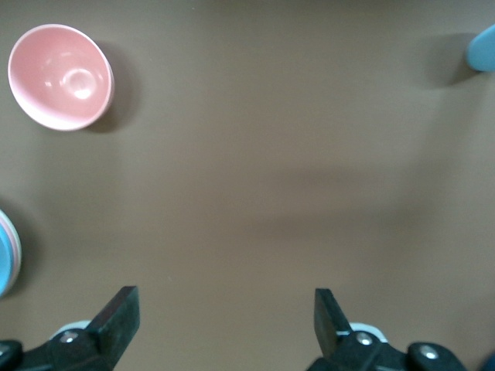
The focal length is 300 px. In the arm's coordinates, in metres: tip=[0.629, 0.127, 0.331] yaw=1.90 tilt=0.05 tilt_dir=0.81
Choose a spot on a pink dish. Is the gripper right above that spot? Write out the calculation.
Pink dish: at (60, 76)
Spot straight below the gripper: (236, 191)
Offset right in the picture ~ -0.257 m
Offset up in the picture ~ 0.180 m
Picture right, in the arm's axes = (cos(yaw), sin(yaw)) = (cos(1.90), sin(1.90)) = (-0.323, 0.946)
Picture up, in the arm's axes = (-sin(yaw), cos(yaw)) = (-0.946, -0.323)
Move = offset right * picture right + offset up * picture up = -0.257 * (-0.323, 0.946) + 0.180 * (-0.946, -0.323) = (-0.087, -0.301) m
Target = tip + move = (0.629, 0.127) + (-0.087, -0.301) = (0.542, -0.174) m
Distance to move = sqrt((-0.087)**2 + (-0.301)**2) = 0.313 m
Lined up (within 0.02 m)? 0.313 >= 0.02, so no
